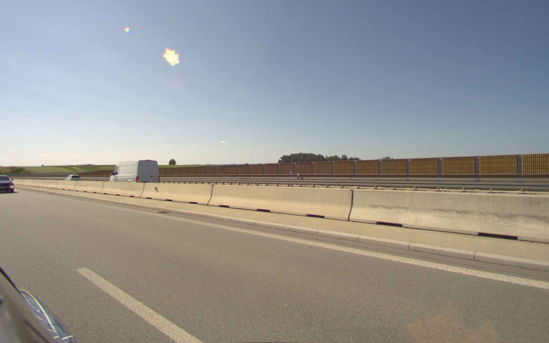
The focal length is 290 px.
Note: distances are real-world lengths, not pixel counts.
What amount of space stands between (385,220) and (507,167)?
15.0 meters

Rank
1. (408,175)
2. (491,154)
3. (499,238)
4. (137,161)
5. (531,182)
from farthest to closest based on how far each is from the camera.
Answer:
(137,161)
(408,175)
(491,154)
(531,182)
(499,238)

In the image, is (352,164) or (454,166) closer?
(454,166)

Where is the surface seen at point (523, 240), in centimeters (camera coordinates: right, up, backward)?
(449, -120, -506)

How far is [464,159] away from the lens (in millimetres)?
18020

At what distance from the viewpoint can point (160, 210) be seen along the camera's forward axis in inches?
449

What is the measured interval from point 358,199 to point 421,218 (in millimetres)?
1512

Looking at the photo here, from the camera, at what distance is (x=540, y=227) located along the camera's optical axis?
500 centimetres

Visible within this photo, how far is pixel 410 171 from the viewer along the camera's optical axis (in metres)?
20.1

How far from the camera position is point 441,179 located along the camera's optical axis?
17.9 metres

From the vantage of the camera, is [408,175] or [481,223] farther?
[408,175]

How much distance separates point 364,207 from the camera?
723 cm

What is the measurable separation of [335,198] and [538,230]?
4.05 m

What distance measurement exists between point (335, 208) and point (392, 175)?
592 inches

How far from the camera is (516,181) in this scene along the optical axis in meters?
16.4

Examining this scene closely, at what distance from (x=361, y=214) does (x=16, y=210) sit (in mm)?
14563

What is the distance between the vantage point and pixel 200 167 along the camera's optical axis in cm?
3673

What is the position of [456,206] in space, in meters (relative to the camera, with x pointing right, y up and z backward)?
(3.86, -0.72, -5.92)

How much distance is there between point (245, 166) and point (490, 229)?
26701 millimetres

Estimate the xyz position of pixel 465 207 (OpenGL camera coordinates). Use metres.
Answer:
(3.98, -0.72, -5.82)

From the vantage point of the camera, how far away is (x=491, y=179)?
1619 centimetres

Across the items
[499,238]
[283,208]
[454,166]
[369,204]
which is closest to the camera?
[499,238]
